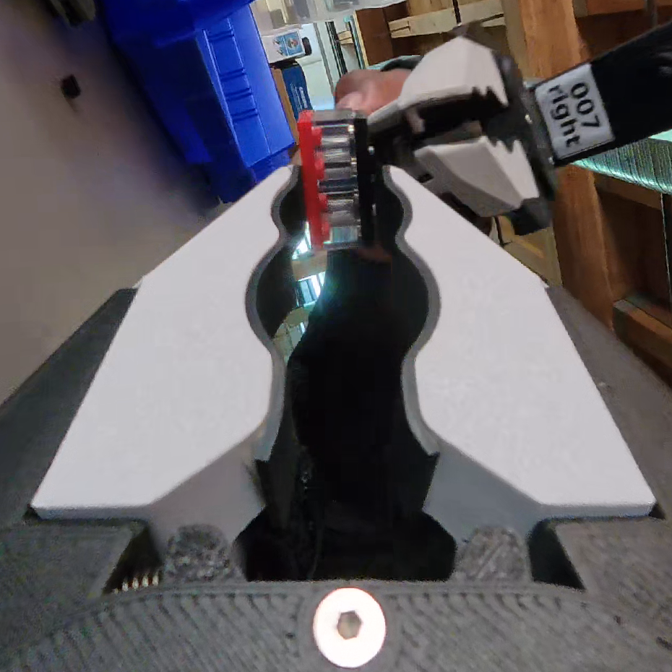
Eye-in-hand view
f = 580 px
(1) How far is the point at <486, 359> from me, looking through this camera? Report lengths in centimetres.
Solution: Roughly 8.3 cm.
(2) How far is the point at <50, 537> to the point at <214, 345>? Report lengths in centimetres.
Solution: Roughly 3.0 cm.
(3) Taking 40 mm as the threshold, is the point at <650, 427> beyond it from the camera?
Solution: Yep.
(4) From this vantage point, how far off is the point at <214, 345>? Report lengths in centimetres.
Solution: Roughly 8.6 cm.
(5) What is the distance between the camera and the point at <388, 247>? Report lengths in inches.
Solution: Roughly 5.1 in.
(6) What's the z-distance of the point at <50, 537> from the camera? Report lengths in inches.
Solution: Roughly 2.6 in.
